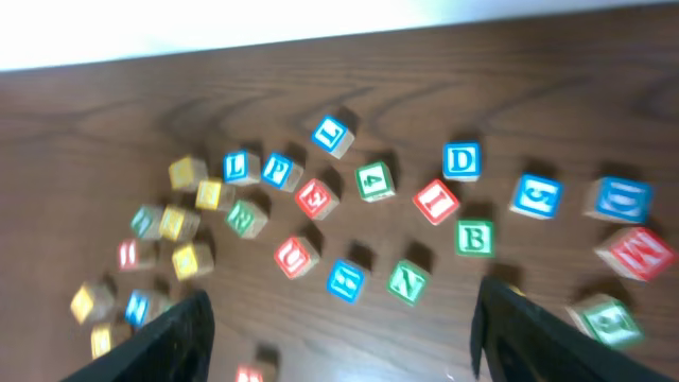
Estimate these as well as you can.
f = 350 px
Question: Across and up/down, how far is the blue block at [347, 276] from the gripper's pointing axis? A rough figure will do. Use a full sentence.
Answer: The sideways and vertical offset from the gripper's axis to the blue block at [347, 276] is 1 centimeter to the right and 14 centimeters down.

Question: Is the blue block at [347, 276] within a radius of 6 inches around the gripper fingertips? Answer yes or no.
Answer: No.

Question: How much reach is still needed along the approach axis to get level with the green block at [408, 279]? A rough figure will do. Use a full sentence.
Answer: In the pointing direction, the distance still to close between the jaws and the green block at [408, 279] is 18 centimeters.

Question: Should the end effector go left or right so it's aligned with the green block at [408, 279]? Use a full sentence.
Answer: Compared with the jaws, the green block at [408, 279] is off to the right.

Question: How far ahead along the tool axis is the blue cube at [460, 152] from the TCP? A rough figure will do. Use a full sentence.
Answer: The axial distance from the jaws to the blue cube at [460, 152] is 22 centimeters.

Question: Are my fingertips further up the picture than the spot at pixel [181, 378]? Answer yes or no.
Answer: Yes.

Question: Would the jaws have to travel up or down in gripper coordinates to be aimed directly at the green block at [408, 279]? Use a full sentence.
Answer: In the gripper frame, pointing straight at the green block at [408, 279] requires the gripper to move down.

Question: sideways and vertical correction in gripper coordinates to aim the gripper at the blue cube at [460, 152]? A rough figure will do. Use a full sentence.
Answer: In the gripper's own frame, pointing the fingers straight at the blue cube at [460, 152] calls for a shift of 11 centimeters to the right and 3 centimeters down.

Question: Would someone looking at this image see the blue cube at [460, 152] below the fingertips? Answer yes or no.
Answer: No.

